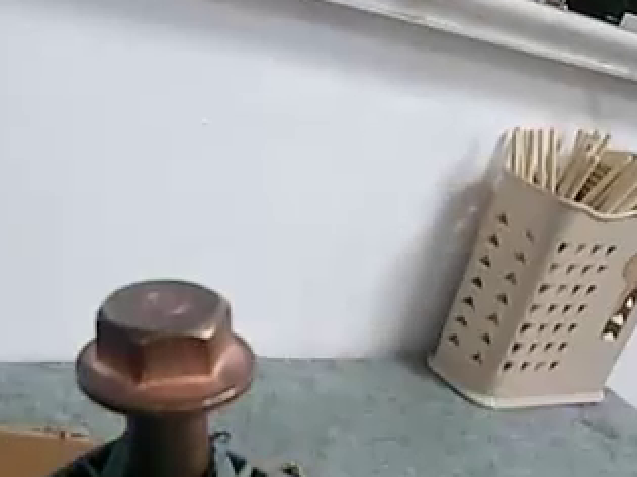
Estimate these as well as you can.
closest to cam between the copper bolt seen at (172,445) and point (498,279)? Pretty sure it's the copper bolt seen at (172,445).
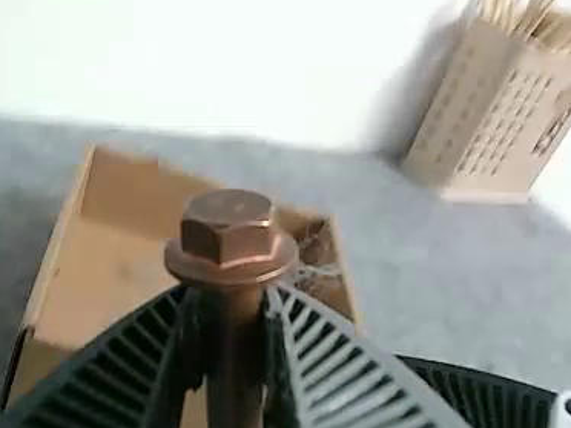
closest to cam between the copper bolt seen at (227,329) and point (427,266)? Pretty sure it's the copper bolt seen at (227,329).
